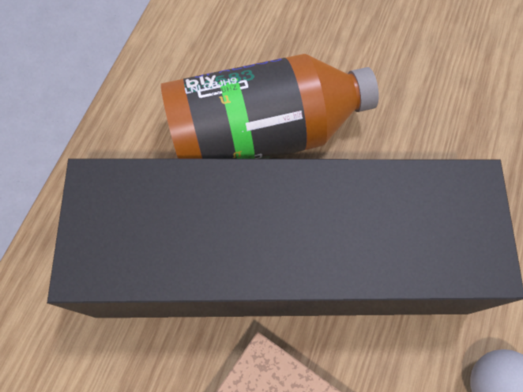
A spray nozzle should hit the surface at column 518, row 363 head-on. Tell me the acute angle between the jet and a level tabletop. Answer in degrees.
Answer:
about 53°
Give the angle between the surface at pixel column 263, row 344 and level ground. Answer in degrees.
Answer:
about 0°
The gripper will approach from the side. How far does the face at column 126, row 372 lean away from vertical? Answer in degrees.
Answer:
about 90°
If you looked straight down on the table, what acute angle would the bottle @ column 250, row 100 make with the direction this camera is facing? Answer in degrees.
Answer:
about 77°
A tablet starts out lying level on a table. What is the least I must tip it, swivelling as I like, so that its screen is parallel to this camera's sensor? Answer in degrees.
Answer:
about 20°
